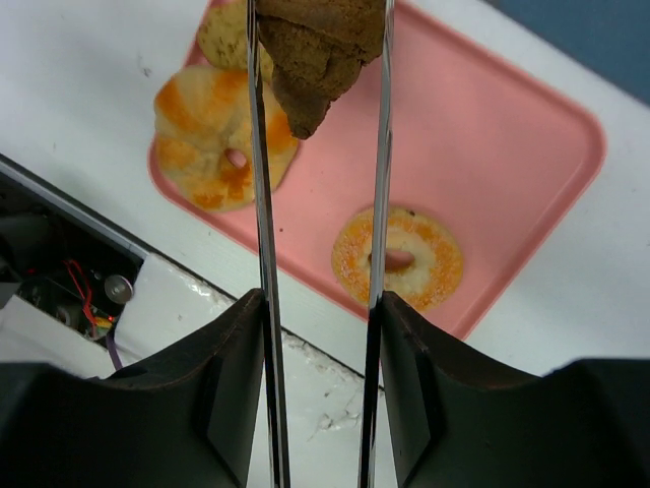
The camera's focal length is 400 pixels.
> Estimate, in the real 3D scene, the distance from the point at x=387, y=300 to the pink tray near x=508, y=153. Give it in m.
0.217 m
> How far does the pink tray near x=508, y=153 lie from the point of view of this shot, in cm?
29.3 cm
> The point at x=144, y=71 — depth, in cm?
32.8 cm
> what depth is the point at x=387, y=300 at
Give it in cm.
13.1 cm
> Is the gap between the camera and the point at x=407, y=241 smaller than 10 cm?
No
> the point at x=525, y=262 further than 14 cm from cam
Yes
